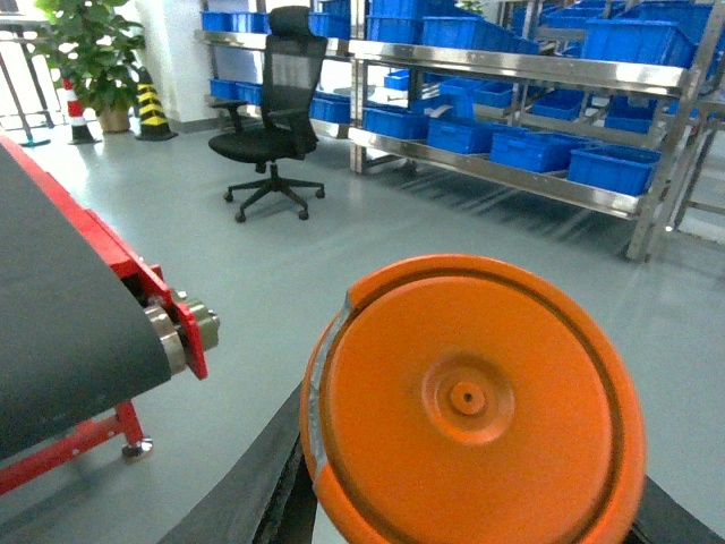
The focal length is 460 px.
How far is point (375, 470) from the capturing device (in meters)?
0.064

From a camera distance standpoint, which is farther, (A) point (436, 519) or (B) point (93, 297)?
(B) point (93, 297)

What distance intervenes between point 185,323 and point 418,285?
19.25 inches

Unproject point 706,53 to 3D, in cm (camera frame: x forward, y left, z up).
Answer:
(183.5, -135.3, 92.3)

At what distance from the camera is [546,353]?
0.066 meters

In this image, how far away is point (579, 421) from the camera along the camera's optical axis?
0.212ft

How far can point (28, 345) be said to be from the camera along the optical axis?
44.6 centimetres

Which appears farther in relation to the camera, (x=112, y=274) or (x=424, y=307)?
(x=112, y=274)

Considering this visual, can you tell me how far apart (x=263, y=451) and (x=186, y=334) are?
1.581 ft

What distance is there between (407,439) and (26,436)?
1.616 feet

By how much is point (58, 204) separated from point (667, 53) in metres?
2.224

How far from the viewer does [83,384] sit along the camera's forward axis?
44.5 cm

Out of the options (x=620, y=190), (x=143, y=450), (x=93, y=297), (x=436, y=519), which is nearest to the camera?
(x=436, y=519)

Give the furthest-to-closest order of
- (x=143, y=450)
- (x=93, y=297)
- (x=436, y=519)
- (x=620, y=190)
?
1. (x=620, y=190)
2. (x=143, y=450)
3. (x=93, y=297)
4. (x=436, y=519)

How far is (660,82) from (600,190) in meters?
0.511

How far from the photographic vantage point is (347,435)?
0.065 m

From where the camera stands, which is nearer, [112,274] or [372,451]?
[372,451]

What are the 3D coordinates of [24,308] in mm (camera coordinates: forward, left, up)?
(494, 378, -29)

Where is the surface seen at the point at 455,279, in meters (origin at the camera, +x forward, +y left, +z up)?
(0.067, -0.012, 0.000)

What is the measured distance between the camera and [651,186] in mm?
2143

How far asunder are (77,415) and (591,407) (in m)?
0.511

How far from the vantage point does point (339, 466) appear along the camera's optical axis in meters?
0.064

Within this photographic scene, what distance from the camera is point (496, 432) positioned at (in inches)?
2.56
